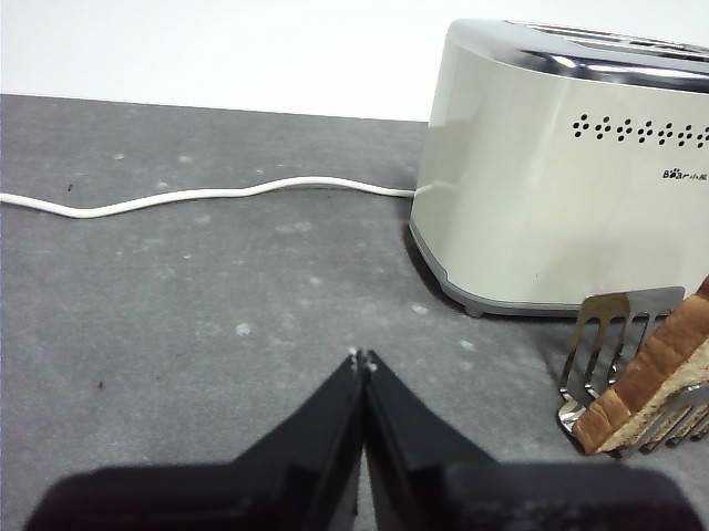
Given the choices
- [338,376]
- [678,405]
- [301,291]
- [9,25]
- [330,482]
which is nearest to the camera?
[330,482]

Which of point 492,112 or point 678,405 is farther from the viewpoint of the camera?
point 492,112

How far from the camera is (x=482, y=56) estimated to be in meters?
0.293

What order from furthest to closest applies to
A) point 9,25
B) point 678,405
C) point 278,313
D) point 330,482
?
point 9,25, point 278,313, point 678,405, point 330,482

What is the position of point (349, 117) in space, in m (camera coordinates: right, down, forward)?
(-0.020, -0.222, 0.750)

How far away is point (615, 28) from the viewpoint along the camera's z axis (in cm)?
79.6

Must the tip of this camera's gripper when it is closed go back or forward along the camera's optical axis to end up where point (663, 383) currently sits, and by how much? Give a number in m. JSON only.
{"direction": "forward", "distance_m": 0.093}

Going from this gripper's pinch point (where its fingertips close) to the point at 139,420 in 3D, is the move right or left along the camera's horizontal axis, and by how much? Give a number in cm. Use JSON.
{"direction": "left", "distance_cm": 11.1}

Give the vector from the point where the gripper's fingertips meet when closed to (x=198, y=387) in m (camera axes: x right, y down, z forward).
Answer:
(-0.089, 0.039, 0.141)

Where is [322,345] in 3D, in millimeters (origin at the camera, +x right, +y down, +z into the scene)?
(-25, 50, 314)

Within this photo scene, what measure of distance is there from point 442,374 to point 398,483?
0.753 ft

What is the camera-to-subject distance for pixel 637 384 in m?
0.239

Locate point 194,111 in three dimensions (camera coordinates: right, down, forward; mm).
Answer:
(-227, -210, 682)

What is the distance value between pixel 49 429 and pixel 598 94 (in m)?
0.322

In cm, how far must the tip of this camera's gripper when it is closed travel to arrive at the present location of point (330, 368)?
17.0

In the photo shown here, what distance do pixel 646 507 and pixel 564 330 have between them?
1.082ft

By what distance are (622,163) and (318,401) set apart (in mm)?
259

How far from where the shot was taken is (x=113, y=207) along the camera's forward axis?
423 mm

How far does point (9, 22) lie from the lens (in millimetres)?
601

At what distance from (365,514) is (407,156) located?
484mm

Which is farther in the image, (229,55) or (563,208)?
(229,55)

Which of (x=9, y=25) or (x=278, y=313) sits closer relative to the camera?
(x=278, y=313)

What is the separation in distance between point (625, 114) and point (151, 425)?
0.295m

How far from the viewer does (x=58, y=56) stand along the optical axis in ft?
2.082

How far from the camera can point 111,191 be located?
45.4 cm

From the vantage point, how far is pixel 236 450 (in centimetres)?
24.4

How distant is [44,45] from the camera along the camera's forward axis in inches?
24.57
